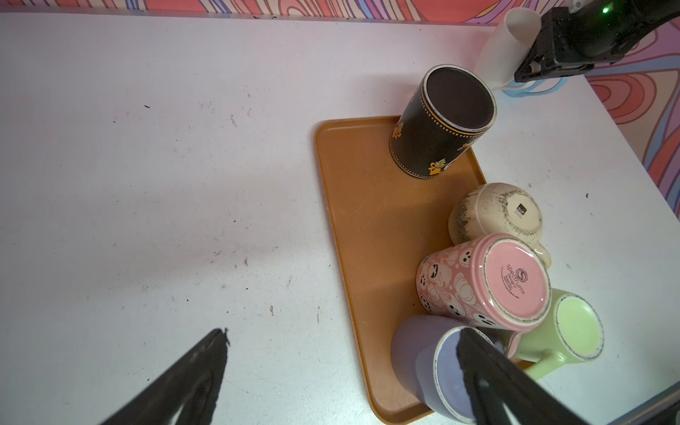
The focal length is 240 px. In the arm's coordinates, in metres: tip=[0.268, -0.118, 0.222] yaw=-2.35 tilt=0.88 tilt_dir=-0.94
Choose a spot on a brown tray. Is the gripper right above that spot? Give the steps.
Brown tray: at (388, 208)
Going straight down, the gripper lands at: (305, 326)
Gap right in the image ≈ 0.113 m
Gap up in the image ≈ 0.148 m
Image right, in the arm's axes = (cos(yaw), sin(yaw)) = (cos(-2.35), sin(-2.35)) = (-0.703, -0.711)
Image up, in the arm's axes = (-sin(yaw), cos(yaw)) = (0.711, -0.703)
Move = gap right · image right + gap up · image up = 0.113 · (-0.703, -0.711) + 0.148 · (0.711, -0.703) = (0.026, -0.184) m
Goal = tip + move = (0.268, -0.118) + (0.026, -0.184) = (0.294, -0.302) m
Distance to move = √(0.026² + (-0.184)²) = 0.186 m
Lined up (within 0.02 m)? 0.186 ≥ 0.02, so no
